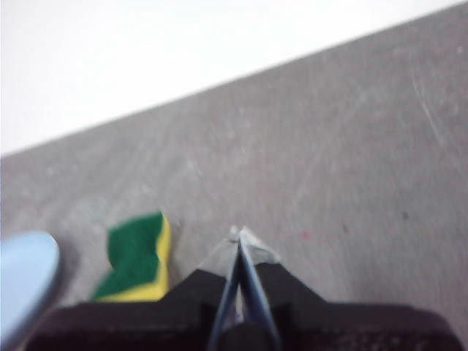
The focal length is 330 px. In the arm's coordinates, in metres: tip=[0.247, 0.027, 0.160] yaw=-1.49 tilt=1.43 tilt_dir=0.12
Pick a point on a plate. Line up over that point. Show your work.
Plate: at (25, 281)
Going straight down, the gripper lands: below the picture
Error right in the picture ≈ -0.313 m
Error up in the picture ≈ 0.183 m
Picture right, in the arm's axes = (cos(yaw), sin(yaw)) = (cos(-1.49), sin(-1.49)) = (0.081, -0.997)
Picture up, in the arm's axes = (-sin(yaw), cos(yaw)) = (0.997, 0.081)
Move = error right * picture right + error up * picture up = -0.313 * (0.081, -0.997) + 0.183 * (0.997, 0.081) = (0.157, 0.327) m
Target = tip + move = (0.247, 0.027) + (0.157, 0.327) = (0.404, 0.354) m
Length of the move = sqrt(0.157^2 + 0.327^2) = 0.363 m
Lined up to begin with (within 0.02 m)? 0.363 >= 0.02, so no
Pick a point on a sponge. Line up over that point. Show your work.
Sponge: at (137, 257)
Going straight down, the gripper lands: below the picture
Error right in the picture ≈ -0.139 m
Error up in the picture ≈ 0.143 m
Picture right, in the arm's axes = (cos(yaw), sin(yaw)) = (cos(-1.49), sin(-1.49)) = (0.081, -0.997)
Picture up, in the arm's axes = (-sin(yaw), cos(yaw)) = (0.997, 0.081)
Move = error right * picture right + error up * picture up = -0.139 * (0.081, -0.997) + 0.143 * (0.997, 0.081) = (0.131, 0.150) m
Target = tip + move = (0.247, 0.027) + (0.131, 0.150) = (0.378, 0.177) m
Length of the move = sqrt(0.131^2 + 0.150^2) = 0.199 m
Lined up to begin with (within 0.02 m)? 0.199 >= 0.02, so no
